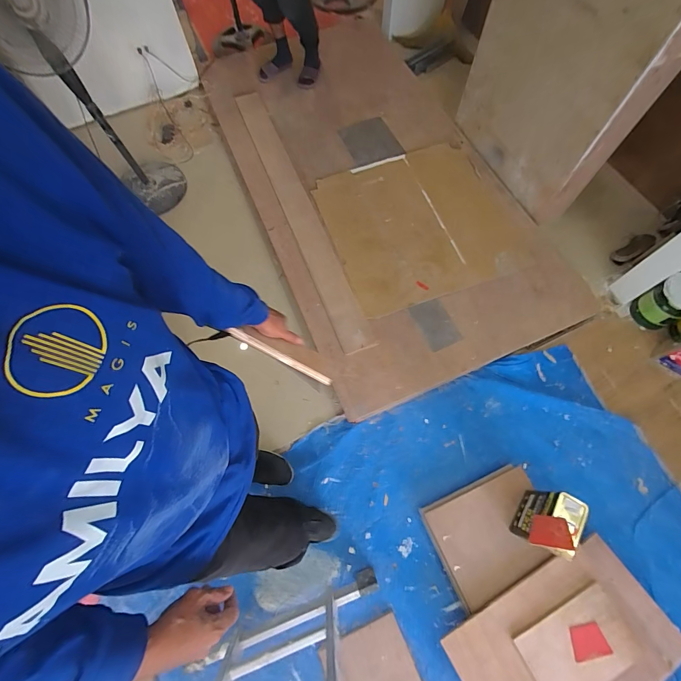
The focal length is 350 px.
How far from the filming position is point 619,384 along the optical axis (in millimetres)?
1473

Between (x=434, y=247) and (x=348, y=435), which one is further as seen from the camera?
(x=434, y=247)

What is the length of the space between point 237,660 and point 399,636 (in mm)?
531

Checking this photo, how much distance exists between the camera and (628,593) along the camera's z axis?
1123 mm

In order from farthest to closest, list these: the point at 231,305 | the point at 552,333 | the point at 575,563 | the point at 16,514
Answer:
the point at 552,333 > the point at 575,563 > the point at 231,305 > the point at 16,514

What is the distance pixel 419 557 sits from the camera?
1280mm

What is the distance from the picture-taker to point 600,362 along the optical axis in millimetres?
1514

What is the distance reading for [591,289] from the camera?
161.2cm

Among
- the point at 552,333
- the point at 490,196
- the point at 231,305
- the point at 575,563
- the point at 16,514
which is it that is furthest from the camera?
the point at 490,196

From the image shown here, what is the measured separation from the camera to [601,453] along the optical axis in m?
1.386

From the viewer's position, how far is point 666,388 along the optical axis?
1449 millimetres

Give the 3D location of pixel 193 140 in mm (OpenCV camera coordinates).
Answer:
(-905, -1233, 2163)

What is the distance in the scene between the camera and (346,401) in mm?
1434

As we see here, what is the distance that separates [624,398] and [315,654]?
59.99 inches

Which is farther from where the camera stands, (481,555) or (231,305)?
(481,555)

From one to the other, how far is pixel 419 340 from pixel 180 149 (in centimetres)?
179.5

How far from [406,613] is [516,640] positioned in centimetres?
34.3

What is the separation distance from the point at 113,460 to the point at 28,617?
0.107m

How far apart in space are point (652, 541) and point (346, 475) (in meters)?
1.126

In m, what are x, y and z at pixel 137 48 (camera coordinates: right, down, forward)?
(-1.182, -1.704, 2.046)

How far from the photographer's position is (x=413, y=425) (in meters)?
1.447

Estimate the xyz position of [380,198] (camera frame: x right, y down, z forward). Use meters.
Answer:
(0.200, -0.706, 1.744)

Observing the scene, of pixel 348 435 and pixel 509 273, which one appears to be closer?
pixel 348 435
